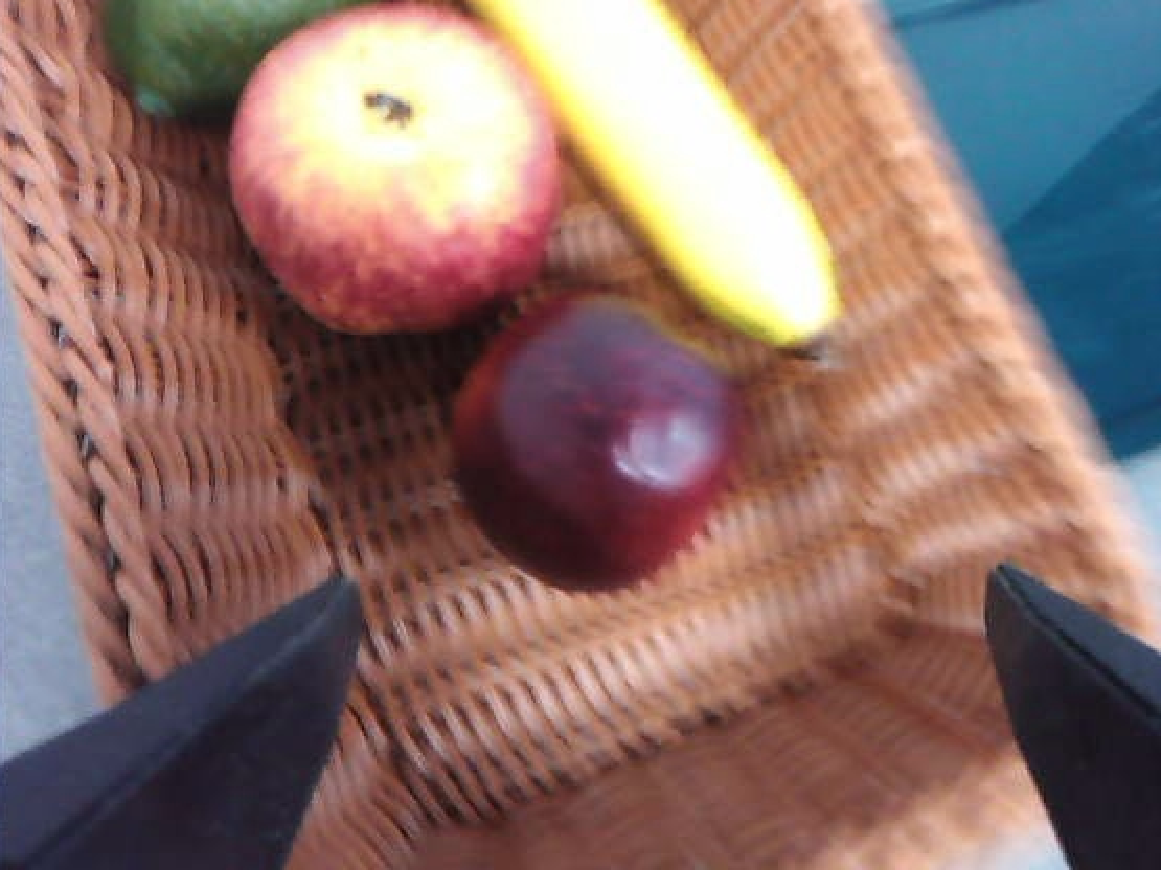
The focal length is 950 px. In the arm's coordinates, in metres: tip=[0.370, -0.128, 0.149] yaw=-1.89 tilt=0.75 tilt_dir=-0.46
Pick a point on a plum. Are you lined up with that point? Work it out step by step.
Plum: at (595, 438)
Spot straight below the gripper: (624, 668)
Offset right in the picture ≈ -0.011 m
Offset up in the picture ≈ 0.039 m
Picture right, in the arm's axes = (cos(yaw), sin(yaw)) = (cos(-1.89), sin(-1.89)) = (-0.314, -0.949)
Picture up, in the arm's axes = (-sin(yaw), cos(yaw)) = (0.949, -0.314)
Move = offset right · picture right + offset up · picture up = -0.011 · (-0.314, -0.949) + 0.039 · (0.949, -0.314) = (0.040, -0.002) m
New position = tip + move = (0.370, -0.128) + (0.040, -0.002) = (0.410, -0.130) m
Length of the move = √(0.040² + (-0.002)²) = 0.040 m
Lined up (within 0.02 m)? 0.040 ≥ 0.02, so no
